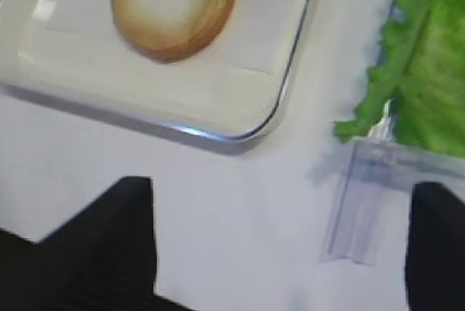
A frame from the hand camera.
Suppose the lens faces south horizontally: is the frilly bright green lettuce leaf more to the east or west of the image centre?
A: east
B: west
B

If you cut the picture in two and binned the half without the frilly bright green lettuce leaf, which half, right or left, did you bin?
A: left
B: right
A

